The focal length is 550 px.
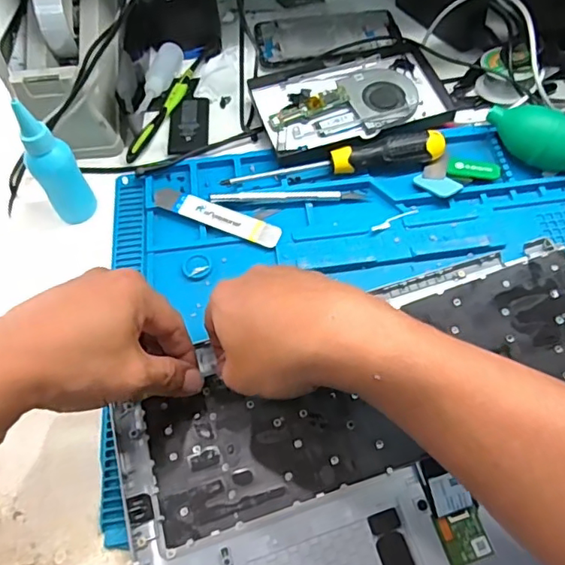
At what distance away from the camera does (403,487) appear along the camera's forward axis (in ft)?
1.165

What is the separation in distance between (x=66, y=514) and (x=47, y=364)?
0.136 m

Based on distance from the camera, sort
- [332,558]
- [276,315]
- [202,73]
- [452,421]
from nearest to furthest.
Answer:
[452,421]
[276,315]
[332,558]
[202,73]

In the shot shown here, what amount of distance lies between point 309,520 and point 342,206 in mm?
251

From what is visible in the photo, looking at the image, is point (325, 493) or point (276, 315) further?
point (325, 493)

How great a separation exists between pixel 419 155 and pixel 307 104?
0.118 m

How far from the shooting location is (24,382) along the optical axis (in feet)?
0.930

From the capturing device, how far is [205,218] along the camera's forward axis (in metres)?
0.470

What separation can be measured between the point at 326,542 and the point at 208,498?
0.080m

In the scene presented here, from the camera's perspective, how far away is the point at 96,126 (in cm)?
49.4

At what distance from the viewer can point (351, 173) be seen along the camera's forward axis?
0.484m

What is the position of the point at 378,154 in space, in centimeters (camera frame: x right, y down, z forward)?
(8.5, -11.3, 47.6)

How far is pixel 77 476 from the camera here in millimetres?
380

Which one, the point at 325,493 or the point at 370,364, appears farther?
the point at 325,493

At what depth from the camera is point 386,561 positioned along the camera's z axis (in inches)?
13.25

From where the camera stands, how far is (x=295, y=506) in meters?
0.357

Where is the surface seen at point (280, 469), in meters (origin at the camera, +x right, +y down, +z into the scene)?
(-0.001, 0.123, 0.367)

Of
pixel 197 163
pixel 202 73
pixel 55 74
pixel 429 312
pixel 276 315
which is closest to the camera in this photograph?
pixel 276 315

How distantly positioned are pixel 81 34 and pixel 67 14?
2.1cm

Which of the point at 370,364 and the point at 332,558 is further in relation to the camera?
the point at 332,558

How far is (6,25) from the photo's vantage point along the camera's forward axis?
48.3 centimetres

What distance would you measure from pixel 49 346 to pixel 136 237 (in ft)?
0.646

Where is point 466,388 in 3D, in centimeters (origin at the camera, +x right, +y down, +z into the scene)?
(8.5, 4.8, 24.9)
